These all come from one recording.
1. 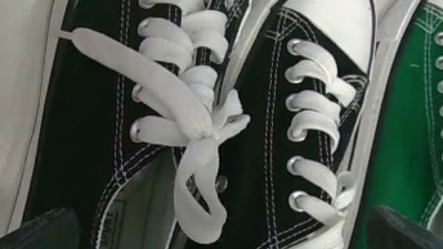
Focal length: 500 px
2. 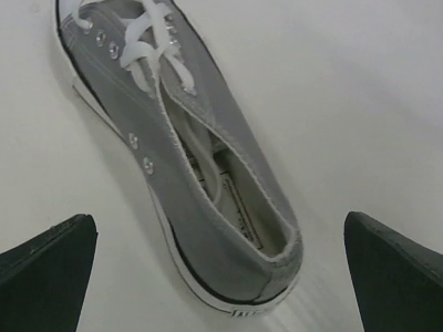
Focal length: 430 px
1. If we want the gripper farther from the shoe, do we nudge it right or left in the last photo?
right
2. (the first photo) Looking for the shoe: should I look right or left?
right
